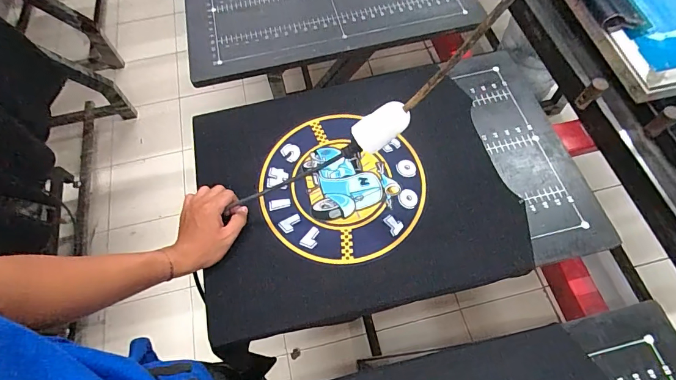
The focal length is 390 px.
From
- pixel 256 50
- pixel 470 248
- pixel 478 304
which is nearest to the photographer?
pixel 470 248

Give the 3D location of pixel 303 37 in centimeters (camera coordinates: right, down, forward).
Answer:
(-7.3, -32.2, 81.9)

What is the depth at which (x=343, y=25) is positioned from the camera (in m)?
0.82

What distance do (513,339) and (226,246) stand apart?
0.41 metres

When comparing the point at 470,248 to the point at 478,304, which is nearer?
the point at 470,248

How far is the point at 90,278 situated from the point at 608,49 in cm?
85.1

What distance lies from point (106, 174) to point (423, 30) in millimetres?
1643

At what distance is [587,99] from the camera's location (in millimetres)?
649

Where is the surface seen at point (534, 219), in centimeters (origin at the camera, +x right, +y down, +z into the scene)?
(29.4, 4.4, 58.2)

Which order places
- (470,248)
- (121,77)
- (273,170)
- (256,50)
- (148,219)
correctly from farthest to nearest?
1. (121,77)
2. (148,219)
3. (256,50)
4. (273,170)
5. (470,248)

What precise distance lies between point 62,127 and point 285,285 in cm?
190.3

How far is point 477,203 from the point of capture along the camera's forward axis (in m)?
0.60

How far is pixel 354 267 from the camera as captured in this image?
1.858ft

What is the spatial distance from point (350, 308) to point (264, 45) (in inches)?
22.24

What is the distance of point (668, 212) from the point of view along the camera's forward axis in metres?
0.63

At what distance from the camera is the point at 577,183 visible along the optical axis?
2.024ft

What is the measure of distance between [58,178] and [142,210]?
347mm

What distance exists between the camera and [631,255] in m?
1.49

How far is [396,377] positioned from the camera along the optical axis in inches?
19.36

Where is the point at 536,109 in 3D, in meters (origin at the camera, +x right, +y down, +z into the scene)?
(0.347, -0.141, 0.677)

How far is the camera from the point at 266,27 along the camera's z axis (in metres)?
0.84

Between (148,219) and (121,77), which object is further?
(121,77)

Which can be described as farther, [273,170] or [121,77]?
[121,77]
